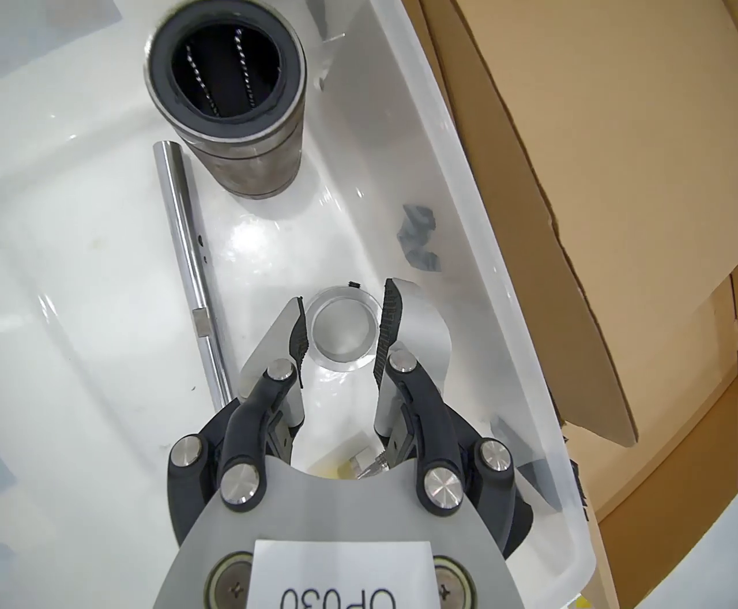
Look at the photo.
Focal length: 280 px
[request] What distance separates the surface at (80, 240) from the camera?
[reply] 14.4 centimeters
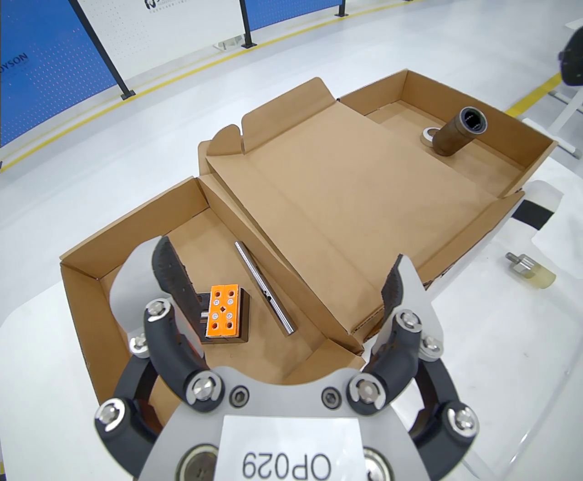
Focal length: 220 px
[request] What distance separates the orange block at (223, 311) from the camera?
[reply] 23.7 centimeters
